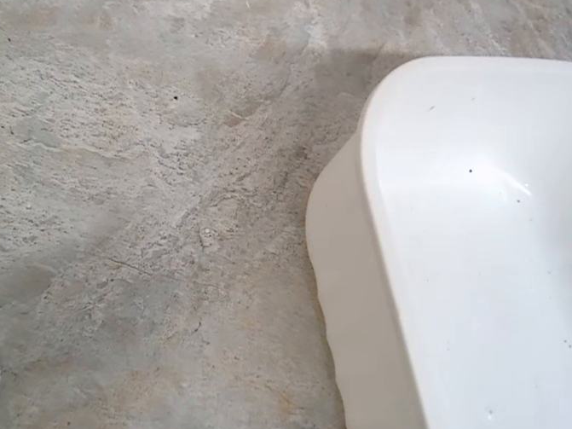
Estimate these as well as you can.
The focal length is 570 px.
> closer to camera: point 120,171 or point 530,1?
Point 120,171
> distance camera point 257,367
Approximately 21.3 cm
> How much distance separates the camera from point 95,373?
Approximately 18.8 cm
> What is the depth value of point 548,350?
Approximately 27.3 cm
> Distance of point 51,341 from the lens?
Approximately 18.5 cm
> Camera distance of point 20,69?
Approximately 20.6 cm
> How far apart are point 95,373 and point 530,1 in real space, point to point?
Approximately 31.8 cm
